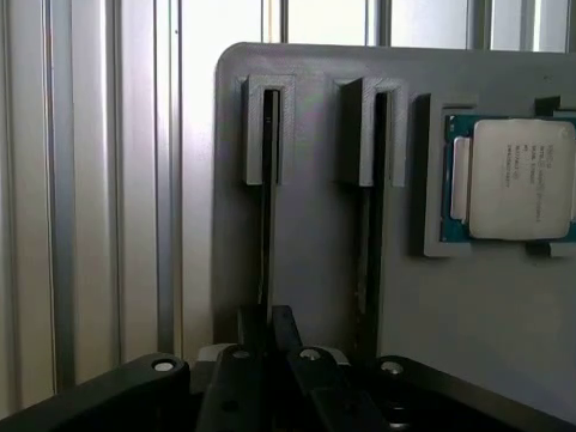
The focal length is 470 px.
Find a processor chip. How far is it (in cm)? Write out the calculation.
Position in the image: (513, 188)
Endpoints: (514, 240), (516, 119)
Span in pixels = √((516 − 514)² + (240 − 119)²) = 121 px
Physical span ≈ 4.2 cm
Depth = focal length × physical span / span in pixels = 470 × 4.2 / 121 = 16.3 cm
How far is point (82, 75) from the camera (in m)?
0.173
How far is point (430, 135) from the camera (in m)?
0.162
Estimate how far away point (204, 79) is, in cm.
17.3
